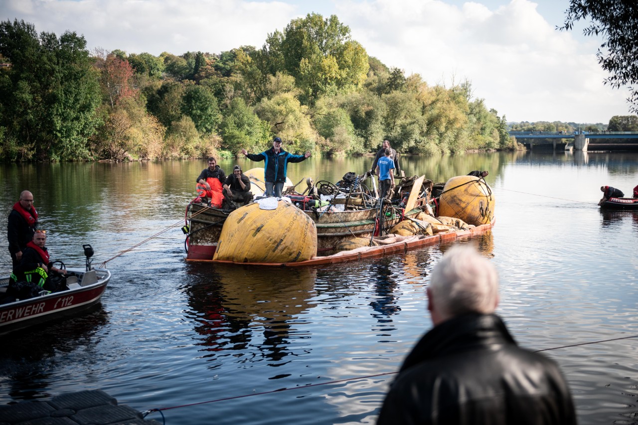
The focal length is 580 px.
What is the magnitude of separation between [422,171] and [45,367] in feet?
149

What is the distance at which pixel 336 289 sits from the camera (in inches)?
504

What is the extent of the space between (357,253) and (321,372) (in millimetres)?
7889

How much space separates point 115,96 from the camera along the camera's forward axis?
62.9 m

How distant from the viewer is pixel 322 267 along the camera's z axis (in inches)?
577

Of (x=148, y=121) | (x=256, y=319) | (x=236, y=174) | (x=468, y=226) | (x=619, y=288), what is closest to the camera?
(x=256, y=319)

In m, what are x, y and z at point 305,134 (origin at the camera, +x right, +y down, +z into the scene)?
(-1.79, -10.15, 75.56)

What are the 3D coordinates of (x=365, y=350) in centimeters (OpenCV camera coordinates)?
(72, 215, 902)

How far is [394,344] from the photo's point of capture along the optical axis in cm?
934

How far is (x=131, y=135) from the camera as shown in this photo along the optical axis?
58.8m

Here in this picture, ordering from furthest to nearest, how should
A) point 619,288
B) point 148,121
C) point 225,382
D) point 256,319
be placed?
point 148,121, point 619,288, point 256,319, point 225,382

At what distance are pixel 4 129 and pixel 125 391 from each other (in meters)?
49.1

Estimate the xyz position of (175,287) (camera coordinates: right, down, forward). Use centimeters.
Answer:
(-313, 163, 1265)

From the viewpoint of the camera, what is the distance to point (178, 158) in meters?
66.1

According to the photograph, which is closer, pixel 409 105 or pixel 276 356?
pixel 276 356

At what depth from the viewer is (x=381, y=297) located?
1231 cm

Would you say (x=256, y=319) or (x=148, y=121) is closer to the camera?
(x=256, y=319)

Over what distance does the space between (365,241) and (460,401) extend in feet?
48.7

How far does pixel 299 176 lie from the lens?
45375 millimetres

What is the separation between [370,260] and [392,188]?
3.26 meters

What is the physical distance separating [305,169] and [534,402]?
52.1m

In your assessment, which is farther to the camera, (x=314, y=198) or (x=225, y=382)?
(x=314, y=198)

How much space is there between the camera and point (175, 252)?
16.0 meters
